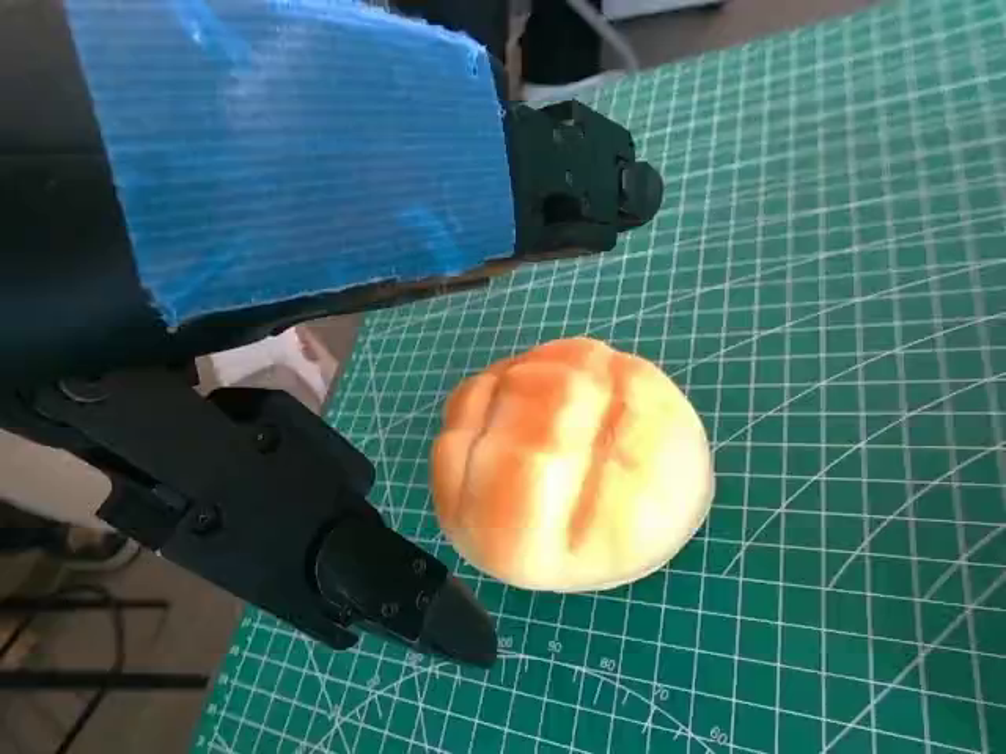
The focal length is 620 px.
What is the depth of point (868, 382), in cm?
17.2
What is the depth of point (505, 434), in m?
0.16
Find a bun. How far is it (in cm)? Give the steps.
Position in the image: (569, 462)
Edge pixels: (437, 519), (700, 420)
Apparent span = sqrt((700 - 437)**2 + (519 - 420)**2) = 281 px
True span ~ 7.5 cm
Depth = focal length * true span / apparent span = 620 * 7.5 / 281 = 16.5 cm
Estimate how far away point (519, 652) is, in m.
0.18
